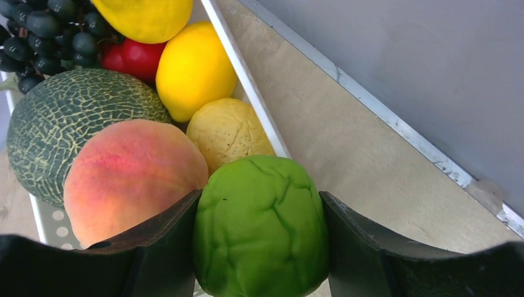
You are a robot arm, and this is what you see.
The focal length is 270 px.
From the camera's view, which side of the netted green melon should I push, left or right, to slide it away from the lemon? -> right
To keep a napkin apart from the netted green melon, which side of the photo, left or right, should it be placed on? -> right
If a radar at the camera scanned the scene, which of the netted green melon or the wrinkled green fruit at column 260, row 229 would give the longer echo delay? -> the netted green melon
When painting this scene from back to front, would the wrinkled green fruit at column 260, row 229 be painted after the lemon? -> yes
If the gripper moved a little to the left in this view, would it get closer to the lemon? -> yes
